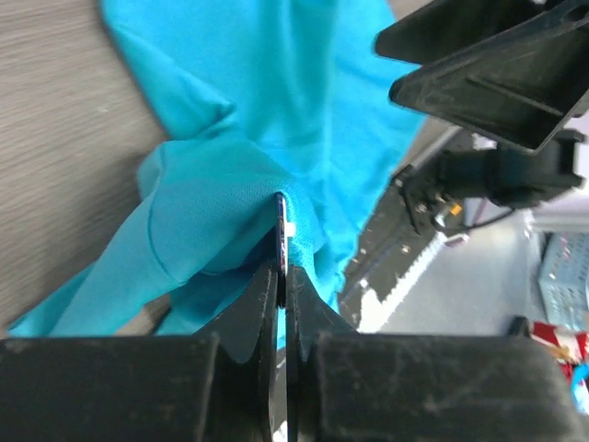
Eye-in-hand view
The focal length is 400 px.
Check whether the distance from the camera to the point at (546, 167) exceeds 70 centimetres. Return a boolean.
False
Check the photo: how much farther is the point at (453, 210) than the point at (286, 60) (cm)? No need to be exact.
About 22 centimetres
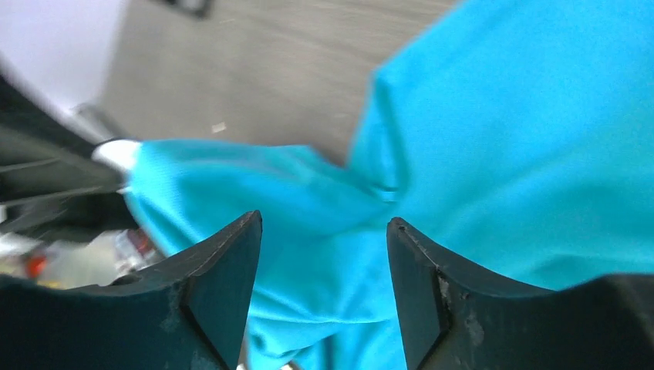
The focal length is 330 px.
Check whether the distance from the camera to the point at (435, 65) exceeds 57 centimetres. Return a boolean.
False
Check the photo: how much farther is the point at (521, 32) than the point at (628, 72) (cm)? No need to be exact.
About 3 centimetres
